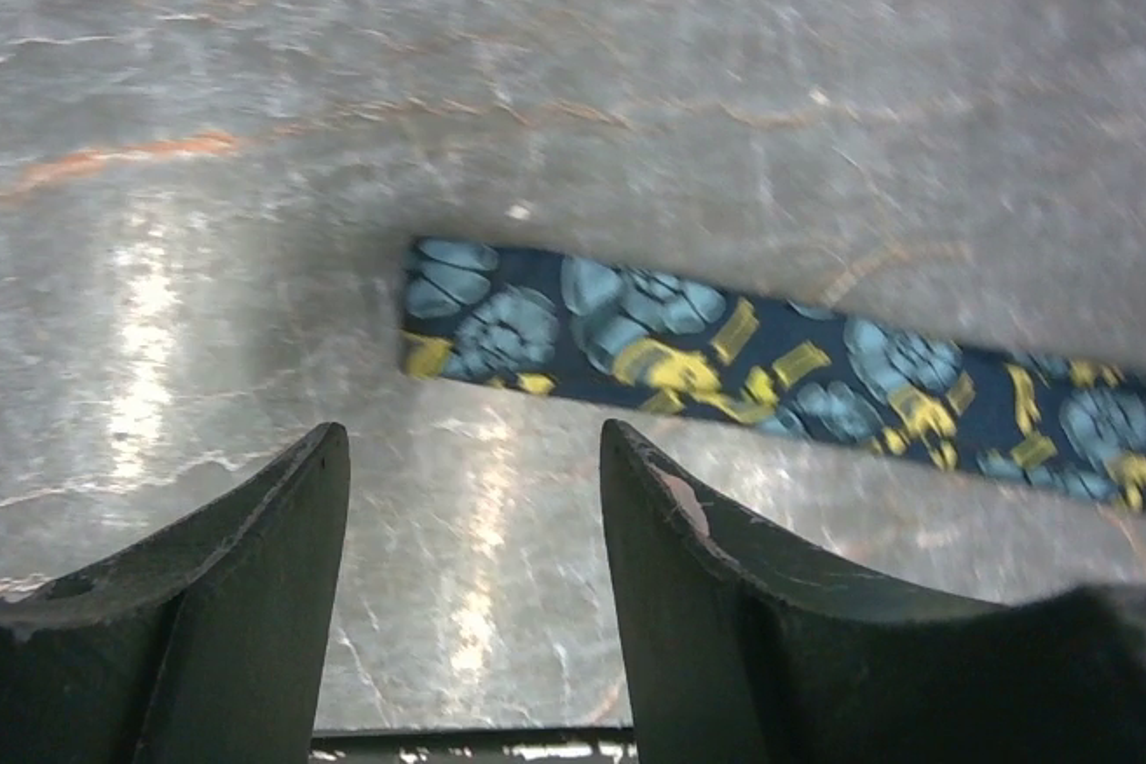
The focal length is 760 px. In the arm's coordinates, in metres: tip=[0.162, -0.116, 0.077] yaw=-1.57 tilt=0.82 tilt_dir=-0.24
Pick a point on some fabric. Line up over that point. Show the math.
Fabric: pixel (532, 320)
Going straight down, the gripper lands at: (414, 390)
Error right in the picture ~ 0.030 m
Error up in the picture ~ 0.021 m
Picture right, in the arm's axes = (cos(yaw), sin(yaw)) = (cos(-1.57), sin(-1.57)) = (0.001, -1.000)
Picture up, in the arm's axes = (-sin(yaw), cos(yaw)) = (1.000, 0.001)
Move = error right * picture right + error up * picture up = 0.030 * (0.001, -1.000) + 0.021 * (1.000, 0.001) = (0.021, -0.030) m
New position = tip + move = (0.162, -0.116) + (0.021, -0.030) = (0.183, -0.146) m
Length of the move = sqrt(0.021**2 + (-0.030)**2) = 0.037 m
Already lined up (within 0.02 m)? 0.037 >= 0.02, so no
